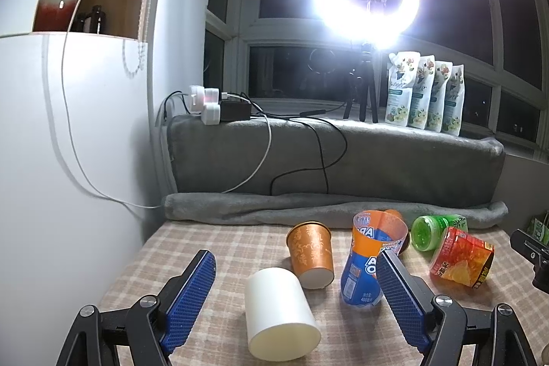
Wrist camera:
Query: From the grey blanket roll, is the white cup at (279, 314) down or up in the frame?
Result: down
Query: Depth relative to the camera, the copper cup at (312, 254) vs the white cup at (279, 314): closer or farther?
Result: farther
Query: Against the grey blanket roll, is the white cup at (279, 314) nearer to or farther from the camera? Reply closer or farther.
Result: closer
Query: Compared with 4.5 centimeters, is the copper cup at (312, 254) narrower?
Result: no
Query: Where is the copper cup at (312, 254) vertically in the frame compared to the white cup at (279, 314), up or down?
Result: up
